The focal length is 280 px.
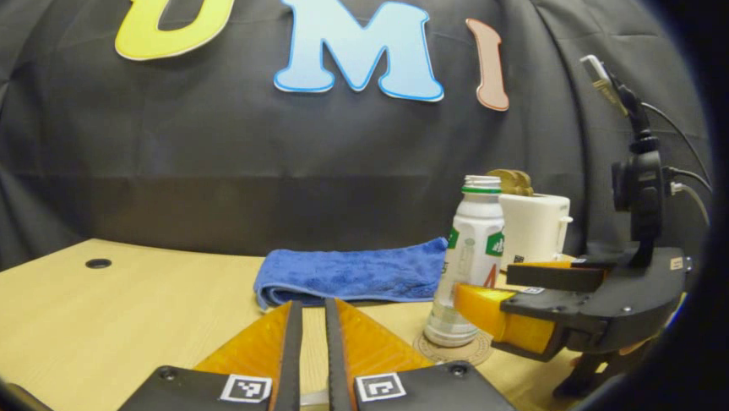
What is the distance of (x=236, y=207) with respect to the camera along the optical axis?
1.788 ft

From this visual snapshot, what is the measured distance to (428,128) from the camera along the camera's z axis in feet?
2.03

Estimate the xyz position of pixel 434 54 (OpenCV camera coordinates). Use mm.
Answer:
(200, -425, 586)

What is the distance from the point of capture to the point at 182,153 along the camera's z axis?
48.5cm

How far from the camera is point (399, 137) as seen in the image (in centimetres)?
60.5

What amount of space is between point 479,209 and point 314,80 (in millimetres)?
480

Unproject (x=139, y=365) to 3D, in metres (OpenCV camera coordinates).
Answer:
(-0.208, 0.195, 0.155)

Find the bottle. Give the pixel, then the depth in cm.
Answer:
(469,256), 24.4 cm

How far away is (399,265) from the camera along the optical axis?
0.49 metres

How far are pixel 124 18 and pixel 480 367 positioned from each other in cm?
106.2

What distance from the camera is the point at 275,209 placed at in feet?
1.87

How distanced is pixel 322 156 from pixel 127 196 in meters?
0.48

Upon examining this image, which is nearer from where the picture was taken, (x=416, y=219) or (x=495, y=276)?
(x=495, y=276)

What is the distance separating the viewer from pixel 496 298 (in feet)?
0.59

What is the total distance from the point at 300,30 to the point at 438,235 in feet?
2.17

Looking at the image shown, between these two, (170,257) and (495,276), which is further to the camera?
(170,257)

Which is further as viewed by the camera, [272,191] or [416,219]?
[416,219]

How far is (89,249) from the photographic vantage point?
0.38 m
